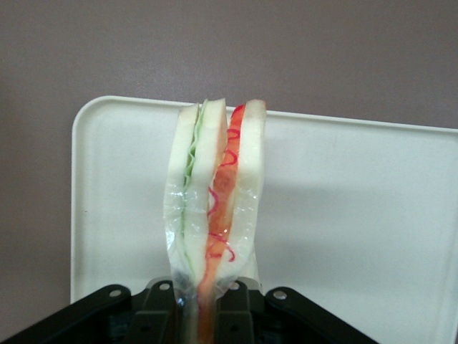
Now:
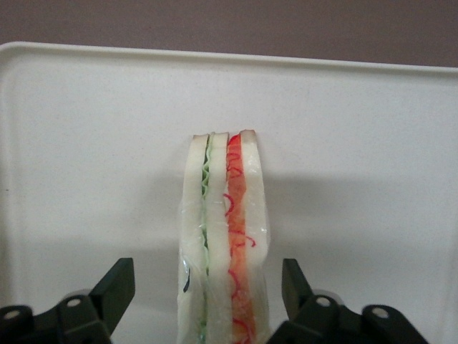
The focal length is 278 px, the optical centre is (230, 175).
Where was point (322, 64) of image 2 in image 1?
[346, 119]
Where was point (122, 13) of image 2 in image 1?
[191, 73]
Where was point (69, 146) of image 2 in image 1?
[139, 177]
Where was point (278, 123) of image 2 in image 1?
[309, 164]
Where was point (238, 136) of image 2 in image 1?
moved
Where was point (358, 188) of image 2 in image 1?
[370, 218]
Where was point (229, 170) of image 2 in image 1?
moved
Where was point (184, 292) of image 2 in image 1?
moved
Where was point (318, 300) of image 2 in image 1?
on the gripper
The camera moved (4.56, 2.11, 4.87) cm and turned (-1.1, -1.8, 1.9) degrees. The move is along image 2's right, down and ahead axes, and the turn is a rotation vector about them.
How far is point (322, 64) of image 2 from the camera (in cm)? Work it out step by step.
In image 1: (346, 119)
Lens distortion: small
Corrected for the turn = (346, 119) rotated by (1.1, 1.8, -1.9) degrees = (355, 109)
Shift in y = 109 - 64 = 45 px
Pixels from centre = 109 - 175 = -66 px
Depth = (focal length × move down - pixels from centre × move ahead) / shift = (278 × 2.11 - (-66) × 4.87) / 45 = (586.58 - (-321.42)) / 45 = 908 / 45 = 20.2 cm
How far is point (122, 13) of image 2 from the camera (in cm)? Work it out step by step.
In image 1: (191, 73)
Lens distortion: small
Corrected for the turn = (191, 73) rotated by (1.1, 1.8, -1.9) degrees = (196, 69)
Shift in x = 196 - 122 = 74 px
Pixels from centre = 196 - 230 = -34 px
Depth = (focal length × move right - pixels from centre × move ahead) / shift = (278 × 4.56 - (-34) × 4.87) / 74 = (1267.68 - (-165.58)) / 74 = 1433.26 / 74 = 19.4 cm
